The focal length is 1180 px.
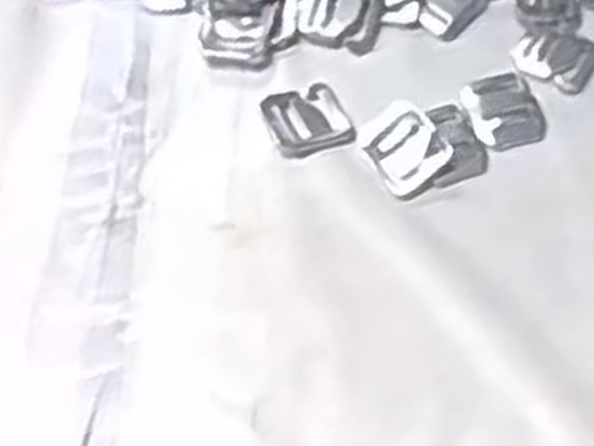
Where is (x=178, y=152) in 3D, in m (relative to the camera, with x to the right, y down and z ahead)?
(-0.049, -0.029, 0.494)

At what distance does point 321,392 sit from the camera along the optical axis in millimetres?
435

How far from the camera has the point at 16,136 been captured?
19.67 inches

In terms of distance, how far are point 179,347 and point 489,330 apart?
116 millimetres

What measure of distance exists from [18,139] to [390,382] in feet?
0.614

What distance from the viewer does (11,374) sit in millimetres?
444

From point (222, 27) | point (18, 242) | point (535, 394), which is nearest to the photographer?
point (535, 394)

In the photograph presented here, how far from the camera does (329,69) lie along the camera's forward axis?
1.675 ft

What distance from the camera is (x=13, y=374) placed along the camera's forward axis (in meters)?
0.445

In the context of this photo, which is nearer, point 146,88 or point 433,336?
point 433,336

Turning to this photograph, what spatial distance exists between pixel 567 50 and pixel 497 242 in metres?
0.105

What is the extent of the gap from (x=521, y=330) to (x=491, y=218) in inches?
2.04

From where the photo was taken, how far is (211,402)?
436mm

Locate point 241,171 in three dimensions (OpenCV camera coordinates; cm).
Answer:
(-2.2, -2.1, 48.6)

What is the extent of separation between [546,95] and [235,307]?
6.52 inches

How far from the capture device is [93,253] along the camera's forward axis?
1.537 feet

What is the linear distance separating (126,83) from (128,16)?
3.5 centimetres

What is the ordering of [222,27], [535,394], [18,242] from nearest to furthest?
[535,394] → [18,242] → [222,27]

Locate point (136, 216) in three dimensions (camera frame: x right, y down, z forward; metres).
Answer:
(-0.064, -0.003, 0.477)

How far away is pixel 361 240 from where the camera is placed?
1.513 ft

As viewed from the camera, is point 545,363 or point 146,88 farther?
point 146,88

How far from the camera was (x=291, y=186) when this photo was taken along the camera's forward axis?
47.9 centimetres

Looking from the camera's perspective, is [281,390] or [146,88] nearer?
[281,390]
